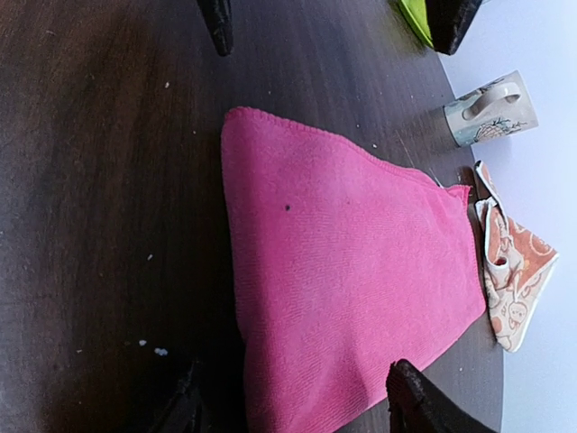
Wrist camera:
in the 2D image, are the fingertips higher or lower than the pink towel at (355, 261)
Lower
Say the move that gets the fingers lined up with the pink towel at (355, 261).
Right: 2.7 centimeters / up: 1.1 centimeters
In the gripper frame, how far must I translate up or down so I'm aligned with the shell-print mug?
Up: 8.2 centimeters
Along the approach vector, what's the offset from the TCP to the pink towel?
~5.7 centimeters
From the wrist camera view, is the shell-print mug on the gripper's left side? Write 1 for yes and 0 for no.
0
